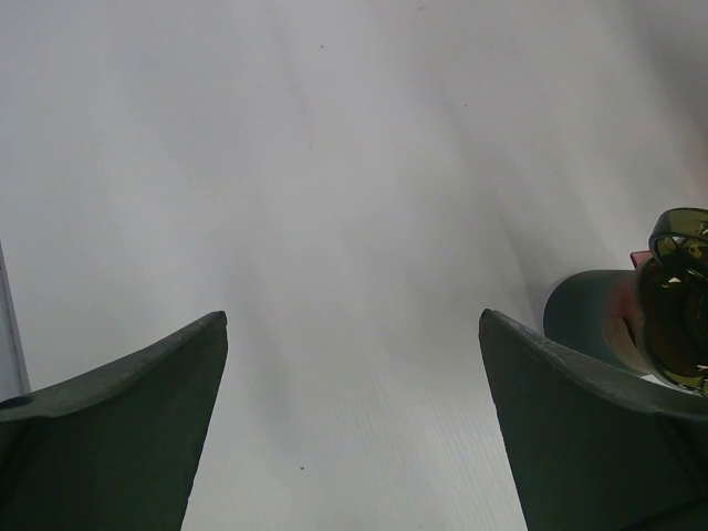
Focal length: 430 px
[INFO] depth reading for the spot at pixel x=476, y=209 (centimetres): 38
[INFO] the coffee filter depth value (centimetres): coffee filter not found
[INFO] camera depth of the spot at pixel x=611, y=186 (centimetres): 38
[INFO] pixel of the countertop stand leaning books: not visible
